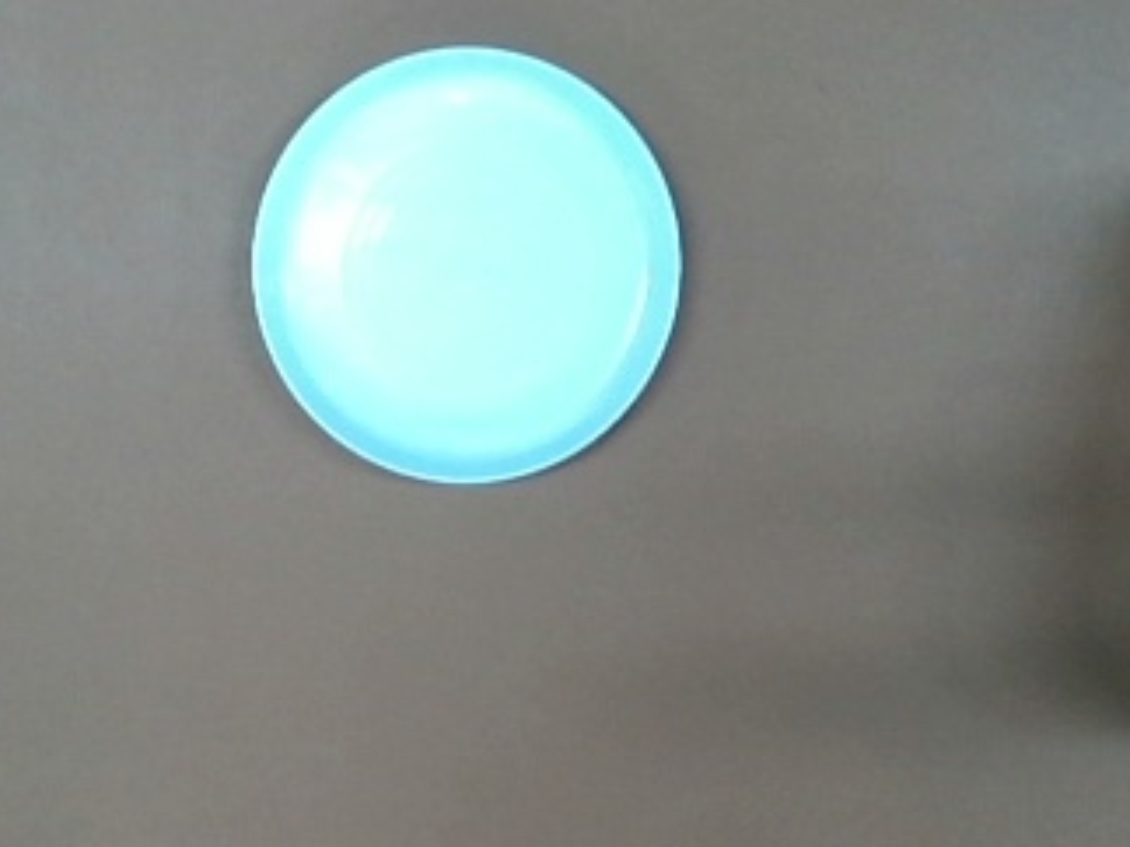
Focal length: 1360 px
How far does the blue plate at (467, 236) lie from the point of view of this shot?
About 59.1 cm from the camera.
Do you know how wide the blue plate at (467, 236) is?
I'd say 18.5 cm.
